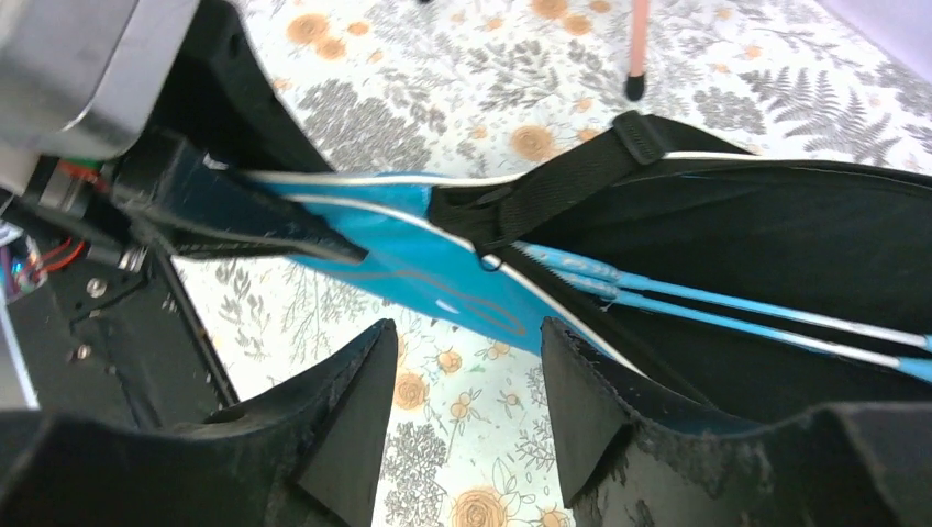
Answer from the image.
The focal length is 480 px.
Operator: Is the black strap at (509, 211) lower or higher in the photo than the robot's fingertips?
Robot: higher
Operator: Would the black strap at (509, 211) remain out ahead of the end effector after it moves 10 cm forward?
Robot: no
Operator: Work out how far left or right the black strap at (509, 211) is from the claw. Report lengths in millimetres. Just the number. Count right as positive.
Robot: 15
